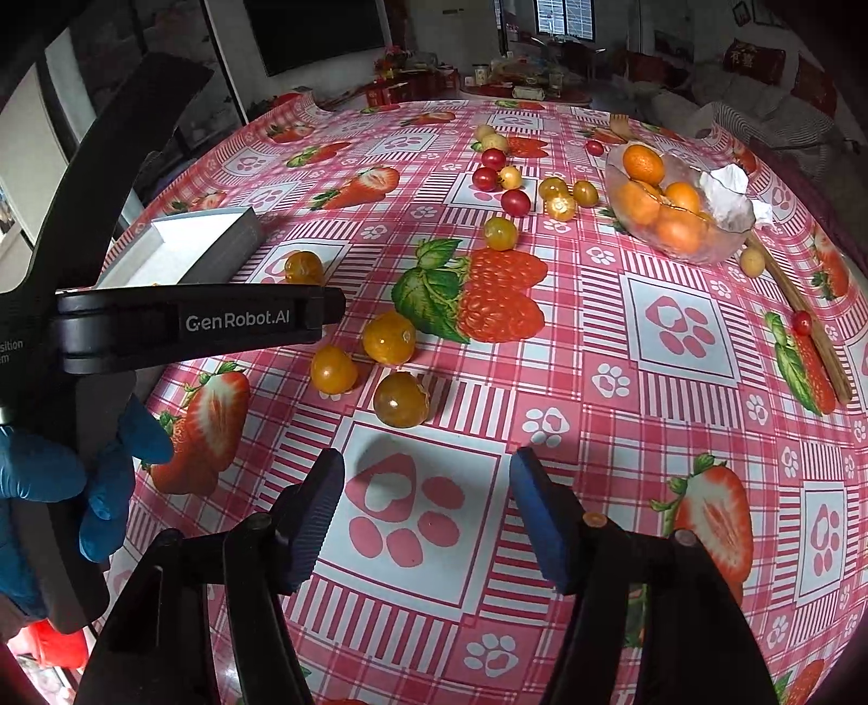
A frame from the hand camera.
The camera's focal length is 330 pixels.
the brownish-yellow fruit aperture needed (cm) = 2
depth to the brownish-yellow fruit (cm) = 13
